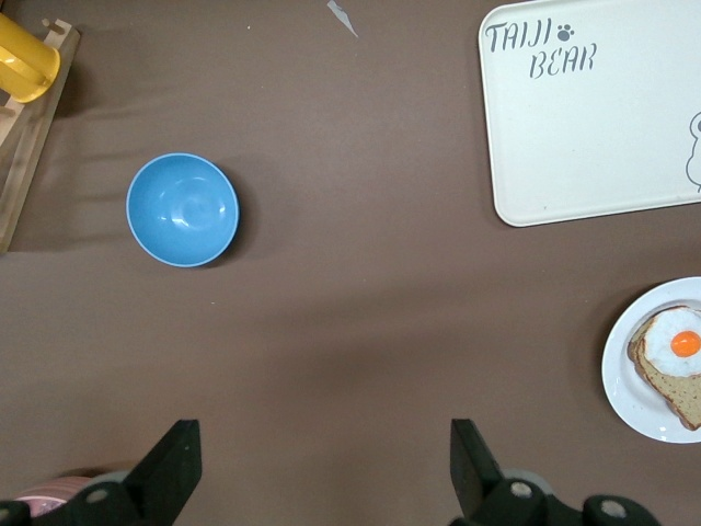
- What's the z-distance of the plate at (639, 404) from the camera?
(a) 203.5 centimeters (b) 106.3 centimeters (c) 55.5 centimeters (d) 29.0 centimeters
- (c)
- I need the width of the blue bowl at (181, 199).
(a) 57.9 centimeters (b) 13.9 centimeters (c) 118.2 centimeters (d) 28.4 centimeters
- (b)
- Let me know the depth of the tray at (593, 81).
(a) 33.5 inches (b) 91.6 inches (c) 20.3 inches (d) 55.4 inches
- (c)
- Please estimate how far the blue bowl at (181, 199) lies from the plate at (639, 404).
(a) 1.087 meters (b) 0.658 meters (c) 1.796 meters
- (b)
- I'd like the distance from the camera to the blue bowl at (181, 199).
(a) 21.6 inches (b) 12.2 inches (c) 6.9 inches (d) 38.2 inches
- (a)
